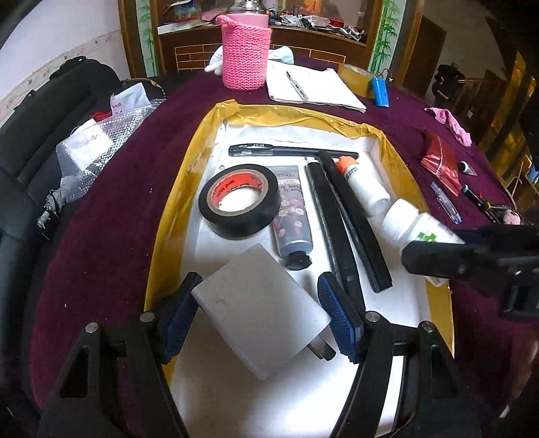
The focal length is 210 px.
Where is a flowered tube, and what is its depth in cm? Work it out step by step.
Location: (291, 216)
Opposite edges: (272, 220), (306, 214)
Size in pixels = √((306 − 272)² + (220 − 214)²) = 35 px
Actual size ≈ 2.5 cm
Distance = focal length × actual size / size in pixels = 210 × 2.5 / 35 = 15.0 cm
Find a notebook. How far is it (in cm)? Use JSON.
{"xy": [314, 87], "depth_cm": 31.2}
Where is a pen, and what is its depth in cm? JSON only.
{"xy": [290, 151], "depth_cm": 19.9}
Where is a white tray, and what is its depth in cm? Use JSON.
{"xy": [374, 149], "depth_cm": 20.0}
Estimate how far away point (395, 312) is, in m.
0.122
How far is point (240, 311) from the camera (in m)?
0.088
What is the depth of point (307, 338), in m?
0.081
